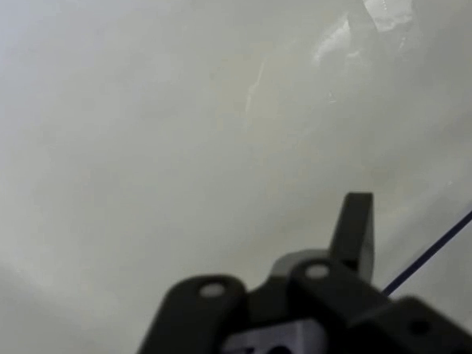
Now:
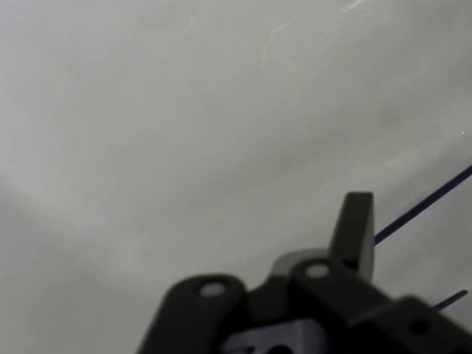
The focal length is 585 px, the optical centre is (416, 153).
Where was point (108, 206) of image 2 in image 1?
[119, 289]
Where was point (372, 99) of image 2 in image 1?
[362, 162]
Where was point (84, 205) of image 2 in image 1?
[97, 291]
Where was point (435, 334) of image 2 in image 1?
on the gripper
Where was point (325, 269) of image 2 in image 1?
on the gripper
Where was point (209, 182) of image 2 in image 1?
[215, 256]
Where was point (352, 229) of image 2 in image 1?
on the gripper
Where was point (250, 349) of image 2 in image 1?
on the gripper
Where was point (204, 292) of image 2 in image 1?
on the gripper
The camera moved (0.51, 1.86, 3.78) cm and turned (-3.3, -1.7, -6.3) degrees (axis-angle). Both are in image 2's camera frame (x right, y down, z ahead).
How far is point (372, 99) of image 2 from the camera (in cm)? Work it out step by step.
Match in image 1: (362, 162)
Lens distortion: small
With the camera's turn undone = (362, 162) rotated by (3.3, 1.7, 6.3) degrees = (381, 123)
Shift in y = 123 - 99 = 24 px
Pixels from centre = 123 - 153 = -30 px
Depth = (focal length * move down - pixels from centre * move ahead) / shift = (585 * 1.86 - (-30) * 3.78) / 24 = (1088.1 - (-113.4)) / 24 = 1201.5 / 24 = 50.1 cm
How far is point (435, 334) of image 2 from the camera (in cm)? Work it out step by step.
Match in image 1: it moves with the camera, so can't triangulate
Depth by eye ≈ 8.9 cm
